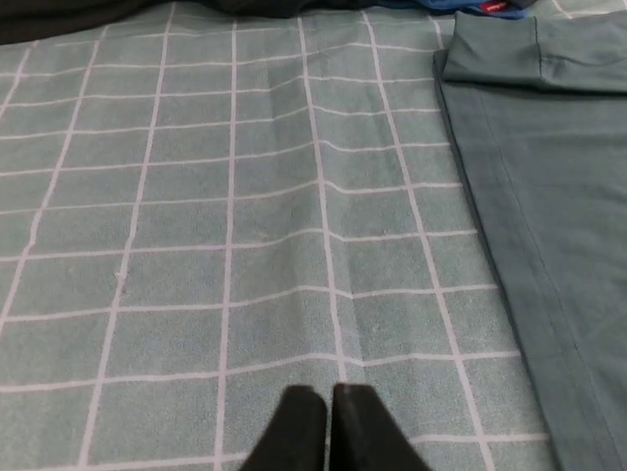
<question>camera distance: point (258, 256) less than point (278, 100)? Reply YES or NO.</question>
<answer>YES.</answer>
